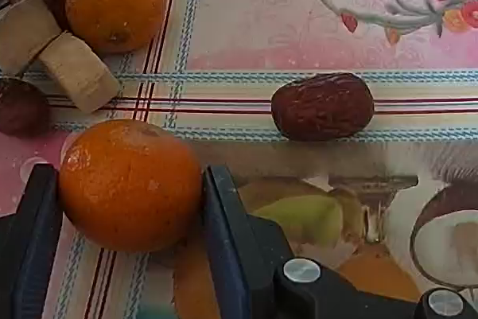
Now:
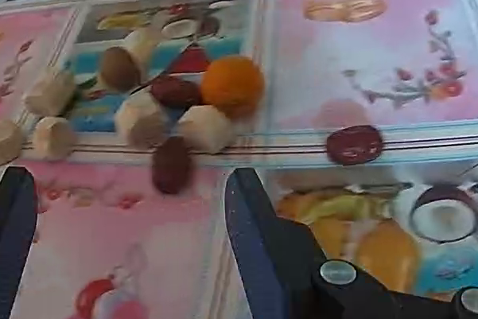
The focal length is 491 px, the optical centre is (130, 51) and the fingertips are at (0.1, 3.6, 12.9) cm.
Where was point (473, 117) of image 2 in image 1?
out of view
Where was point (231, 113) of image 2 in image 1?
[122, 43]
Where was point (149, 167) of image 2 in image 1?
out of view
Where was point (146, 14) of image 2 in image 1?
out of view
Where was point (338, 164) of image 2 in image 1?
[293, 137]
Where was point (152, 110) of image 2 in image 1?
[14, 40]
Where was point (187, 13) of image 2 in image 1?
out of view
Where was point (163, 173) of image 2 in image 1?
[13, 137]
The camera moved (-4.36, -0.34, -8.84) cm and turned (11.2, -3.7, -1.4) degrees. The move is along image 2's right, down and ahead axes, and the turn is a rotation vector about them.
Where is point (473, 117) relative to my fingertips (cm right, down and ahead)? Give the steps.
Match in image 1: out of view, so can't triangulate
Depth by eye ≈ 19.4 cm
Right of the camera ≈ 16.6 cm
Down from the camera ≈ 3.2 cm
From the fingertips = (right, down, depth) − fingertips = (16.6, 3.2, 19.4) − (0.1, 3.6, 12.9) = (16.5, -0.4, 6.5) cm
Between the fingers? no
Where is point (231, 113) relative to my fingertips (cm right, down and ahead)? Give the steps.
Match in image 1: (122, 43)
Lens distortion: small
Without the rotation = (122, 43) rotated by (-11.2, 3.7, 1.4) degrees = (153, 140)
Parallax in x = 153 − 231 = -78 px
Pixels from centre = 153 − 130 = 23 px
Depth = (focal length × move right − pixels from centre × move ahead) / parallax = (491 × (-4.36) − 23 × (-8.84)) / (-78) = (-2140.76 − (-203.32)) / (-78) = -1937.44 / (-78) = 24.8 cm
Right of the camera = (x − centre x) × depth / focal length = (231 − 130) × 24.8 / 491 = 5.1 cm
Down from the camera = (y − centre y) × depth / focal length = (113 − 51) × 24.8 / 491 = 3.1 cm
From the fingertips = (right, down, depth) − fingertips = (5.1, 3.1, 24.8) − (0.1, 3.6, 12.9) = (5.0, -0.5, 11.9) cm
Between the fingers? no
